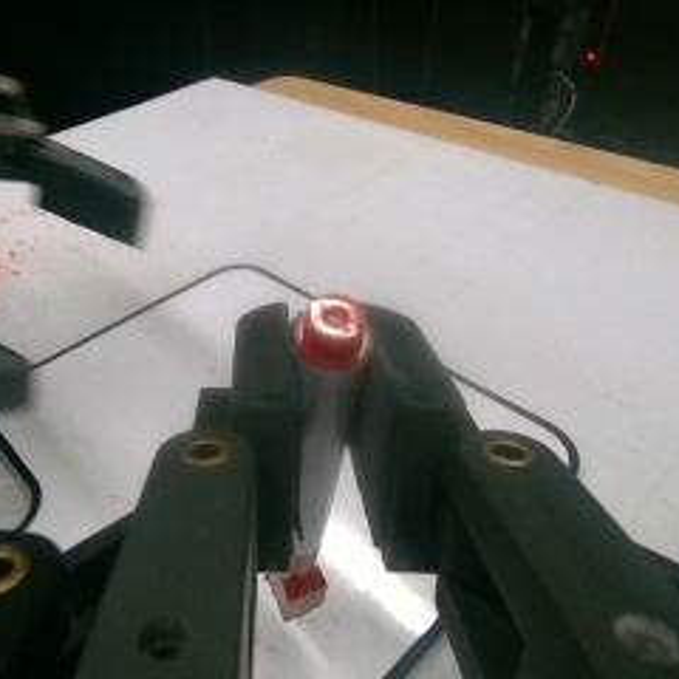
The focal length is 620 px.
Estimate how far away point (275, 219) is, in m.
0.391
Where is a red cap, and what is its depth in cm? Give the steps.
Position in the image: (332, 323)
Edges: (295, 332), (369, 332)
Span in the image = 369 - 295 = 74 px
Actual span ≈ 1.1 cm
Distance = focal length · actual span / span in the image = 620 · 1.1 / 74 = 9.2 cm
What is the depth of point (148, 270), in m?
0.353
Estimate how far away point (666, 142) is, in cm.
163.0
